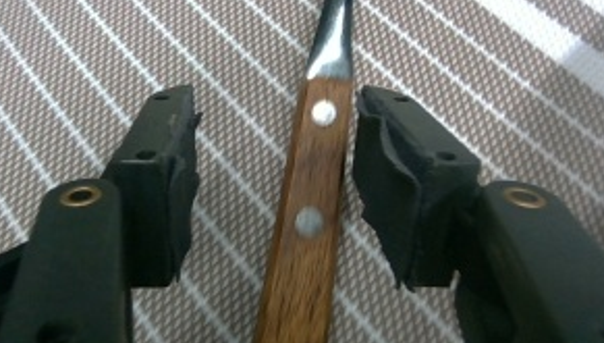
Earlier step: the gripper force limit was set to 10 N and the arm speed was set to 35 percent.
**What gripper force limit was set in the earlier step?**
The gripper force limit was set to 10 N.

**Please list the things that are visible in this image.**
The image shows a utensil with a wooden handle and a metal shaft, a striped fabric surface, and the two dark fingers of a gripper.

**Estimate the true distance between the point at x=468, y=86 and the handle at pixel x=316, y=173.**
55 millimetres.

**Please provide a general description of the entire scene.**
A utensil with a brown wooden handle and a shiny metal upper part rests on a striped, woven-looking fabric. Two dark gripper fingers are positioned on either side of the handle, with open space between them and the utensil. Only part of the utensil is visible, as it extends beyond the top and bottom of the frame.

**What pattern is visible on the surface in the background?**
Light diagonal stripes

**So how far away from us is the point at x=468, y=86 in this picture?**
126 millimetres.

